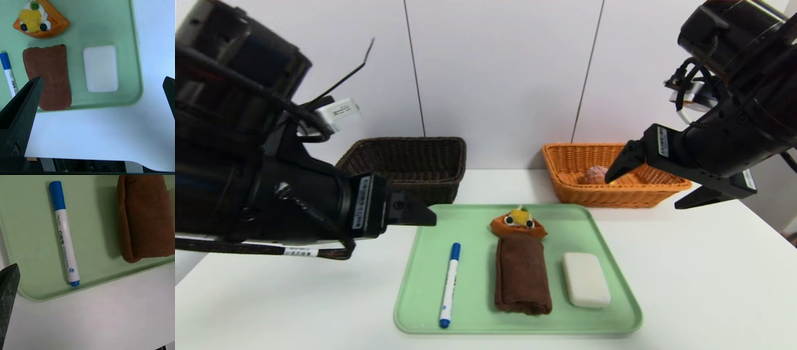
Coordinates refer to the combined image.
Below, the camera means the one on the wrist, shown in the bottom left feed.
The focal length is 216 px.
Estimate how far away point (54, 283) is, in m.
0.306
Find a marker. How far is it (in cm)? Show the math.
Position in the image: (65, 235)
Endpoints: (54, 181), (74, 286)
Span in the image = √((74 − 54)² + (286 − 181)²) = 107 px
Physical span ≈ 14.5 cm
Depth = focal length × physical span / span in the image = 216 × 14.5 / 107 = 29.3 cm
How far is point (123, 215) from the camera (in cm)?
29.7
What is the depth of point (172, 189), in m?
0.356
